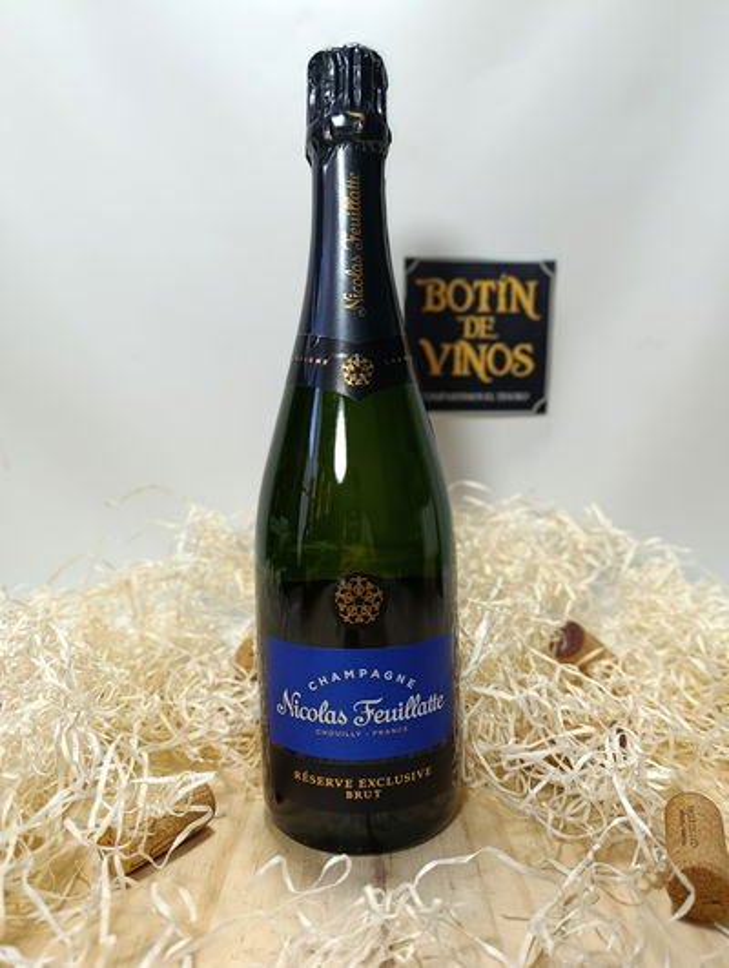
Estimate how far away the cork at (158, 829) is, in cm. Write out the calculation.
Edges: (102, 853), (215, 797)
Real size ≈ 5.0 cm
Size in the image = √((215 − 102)² + (853 − 797)²) = 126 px
Focal length ≈ 640 px
Depth = focal length × real size ÷ size in the image = 640 × 5.0 ÷ 126 = 25.4 cm
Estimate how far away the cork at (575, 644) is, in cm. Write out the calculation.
Edges: (558, 629), (596, 661)
Real size ≈ 3.0 cm
Size in the image = √((596 − 558)² + (661 − 629)²) = 50 px
Depth = focal length × real size ÷ size in the image = 640 × 3.0 ÷ 50 = 38.4 cm
